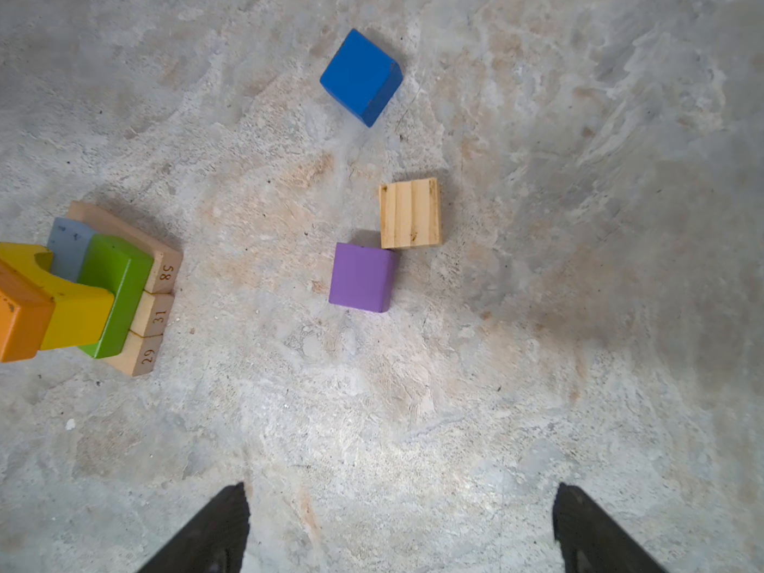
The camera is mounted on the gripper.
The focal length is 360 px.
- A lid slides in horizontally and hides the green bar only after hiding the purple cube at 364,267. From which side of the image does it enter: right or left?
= right
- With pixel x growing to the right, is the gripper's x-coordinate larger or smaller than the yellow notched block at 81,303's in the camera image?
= larger
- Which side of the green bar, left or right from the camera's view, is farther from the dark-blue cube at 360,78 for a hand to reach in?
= left
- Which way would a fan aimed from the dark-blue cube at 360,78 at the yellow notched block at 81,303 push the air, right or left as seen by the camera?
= left
